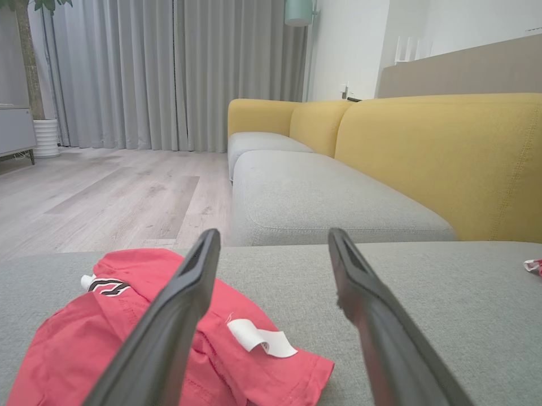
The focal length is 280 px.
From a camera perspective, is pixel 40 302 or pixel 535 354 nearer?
pixel 535 354

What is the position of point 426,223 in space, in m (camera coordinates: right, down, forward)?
(0.398, 0.053, 0.695)

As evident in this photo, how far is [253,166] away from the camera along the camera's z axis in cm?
114.1

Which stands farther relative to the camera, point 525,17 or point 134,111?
point 134,111

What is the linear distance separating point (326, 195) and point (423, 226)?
0.255 meters

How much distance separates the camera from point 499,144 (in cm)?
66.4

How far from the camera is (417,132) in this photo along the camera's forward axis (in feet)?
3.155

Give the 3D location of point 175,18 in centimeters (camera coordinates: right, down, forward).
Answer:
(-103.7, -201.8, 305.7)

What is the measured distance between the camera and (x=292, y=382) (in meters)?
0.173

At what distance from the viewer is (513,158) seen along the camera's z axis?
63.6 cm

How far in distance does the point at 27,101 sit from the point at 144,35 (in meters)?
1.352

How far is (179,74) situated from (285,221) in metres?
3.198

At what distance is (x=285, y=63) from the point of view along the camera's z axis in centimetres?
337.8

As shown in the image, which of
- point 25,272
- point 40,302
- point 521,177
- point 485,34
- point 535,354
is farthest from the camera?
point 485,34

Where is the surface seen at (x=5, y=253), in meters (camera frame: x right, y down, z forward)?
(-1.010, 0.191, 1.007)

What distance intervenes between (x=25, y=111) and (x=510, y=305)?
3.052m

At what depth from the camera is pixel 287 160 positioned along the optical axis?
49.28 inches

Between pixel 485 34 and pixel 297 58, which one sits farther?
pixel 297 58

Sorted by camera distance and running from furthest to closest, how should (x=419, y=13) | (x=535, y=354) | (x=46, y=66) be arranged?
(x=46, y=66) > (x=419, y=13) > (x=535, y=354)

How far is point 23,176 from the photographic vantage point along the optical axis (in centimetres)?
199.3

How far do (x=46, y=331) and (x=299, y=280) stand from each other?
0.250 metres

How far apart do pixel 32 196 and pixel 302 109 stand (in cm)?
201.8

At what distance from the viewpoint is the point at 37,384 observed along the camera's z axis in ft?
0.548
